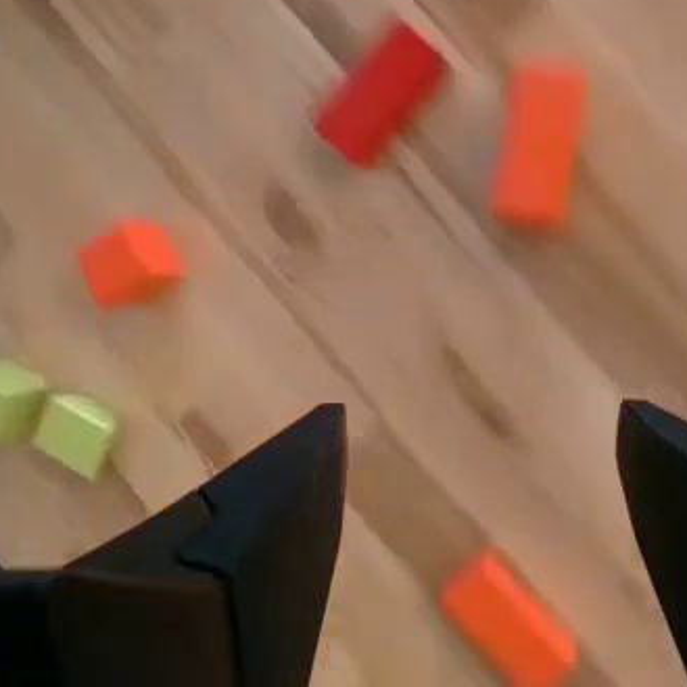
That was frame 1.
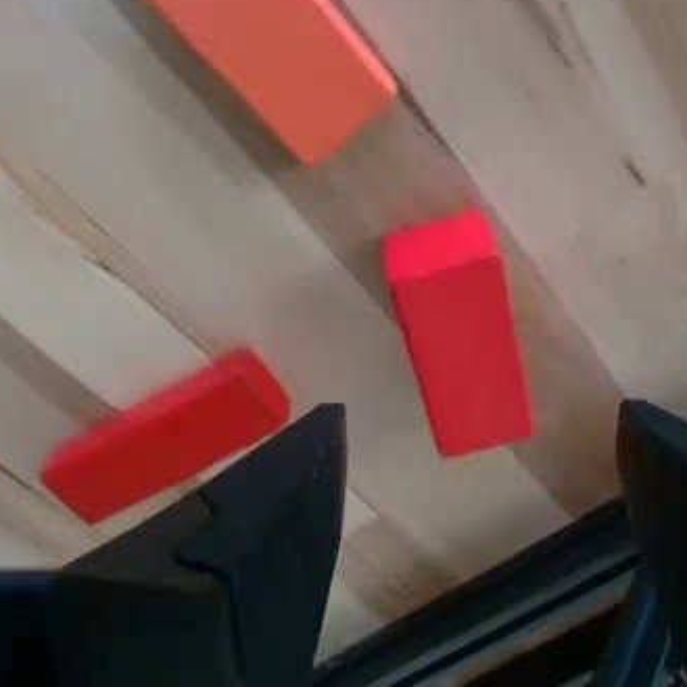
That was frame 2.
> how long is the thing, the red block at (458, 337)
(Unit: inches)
2.6 in
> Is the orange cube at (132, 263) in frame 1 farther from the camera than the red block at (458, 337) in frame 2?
yes
